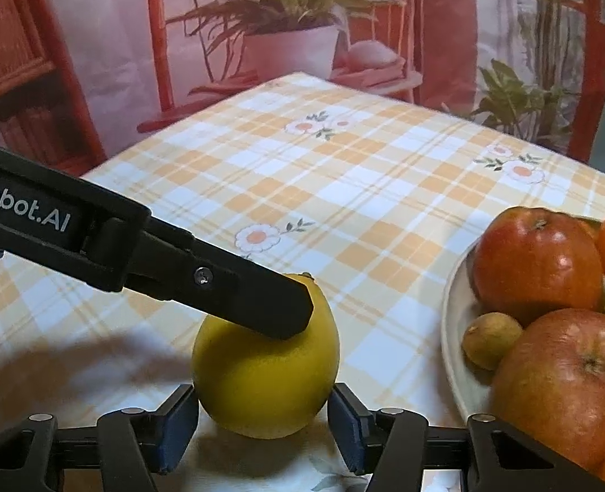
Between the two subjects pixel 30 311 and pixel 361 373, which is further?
pixel 30 311

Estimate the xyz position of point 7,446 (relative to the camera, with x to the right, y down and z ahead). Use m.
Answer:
(-0.059, 0.039, 0.061)

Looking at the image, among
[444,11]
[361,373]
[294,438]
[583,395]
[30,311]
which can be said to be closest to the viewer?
[583,395]

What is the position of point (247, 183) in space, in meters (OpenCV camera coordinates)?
(-0.044, -0.051, 0.334)

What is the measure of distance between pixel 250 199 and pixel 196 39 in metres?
0.361

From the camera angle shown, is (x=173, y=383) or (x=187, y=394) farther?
(x=173, y=383)

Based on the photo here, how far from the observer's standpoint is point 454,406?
0.557ft

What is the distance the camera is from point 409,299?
0.223 m

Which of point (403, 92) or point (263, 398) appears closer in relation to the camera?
point (263, 398)

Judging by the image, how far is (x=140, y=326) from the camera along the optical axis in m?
0.225

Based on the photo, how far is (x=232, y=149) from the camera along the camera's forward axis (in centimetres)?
38.4

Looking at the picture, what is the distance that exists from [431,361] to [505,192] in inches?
6.86

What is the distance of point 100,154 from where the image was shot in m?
0.592

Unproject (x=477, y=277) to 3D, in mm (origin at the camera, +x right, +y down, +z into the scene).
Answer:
(86, 14, 192)

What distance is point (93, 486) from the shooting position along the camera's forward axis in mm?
145

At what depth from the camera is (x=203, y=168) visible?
14.24 inches

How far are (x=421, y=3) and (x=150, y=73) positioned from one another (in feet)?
1.411

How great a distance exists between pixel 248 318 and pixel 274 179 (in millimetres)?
230

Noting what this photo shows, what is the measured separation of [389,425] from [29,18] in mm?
635

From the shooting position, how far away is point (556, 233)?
165 millimetres

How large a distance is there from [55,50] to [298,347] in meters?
0.583

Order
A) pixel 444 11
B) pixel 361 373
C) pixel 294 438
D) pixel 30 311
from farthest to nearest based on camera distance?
pixel 444 11, pixel 30 311, pixel 361 373, pixel 294 438

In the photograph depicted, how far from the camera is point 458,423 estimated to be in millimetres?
162
